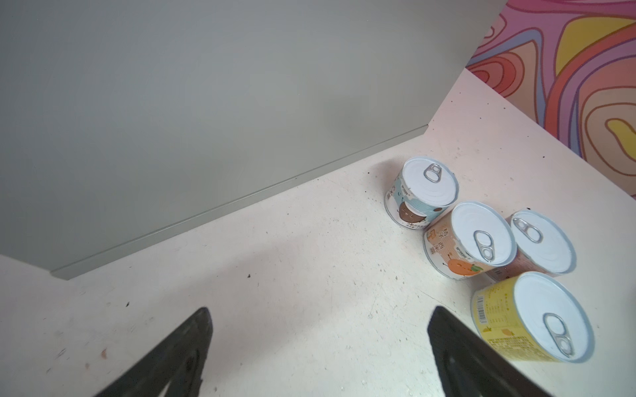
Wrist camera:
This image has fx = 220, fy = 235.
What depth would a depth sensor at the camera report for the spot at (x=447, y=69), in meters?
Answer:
I'd say 0.303 m.
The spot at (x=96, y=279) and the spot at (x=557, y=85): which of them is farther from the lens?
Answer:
The spot at (x=557, y=85), by depth.
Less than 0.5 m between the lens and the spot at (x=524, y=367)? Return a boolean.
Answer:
true
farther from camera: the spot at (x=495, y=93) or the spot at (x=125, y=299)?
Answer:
I think the spot at (x=495, y=93).
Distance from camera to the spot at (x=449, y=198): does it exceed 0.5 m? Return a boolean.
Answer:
false
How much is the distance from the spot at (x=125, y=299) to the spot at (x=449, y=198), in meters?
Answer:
Around 0.371 m.
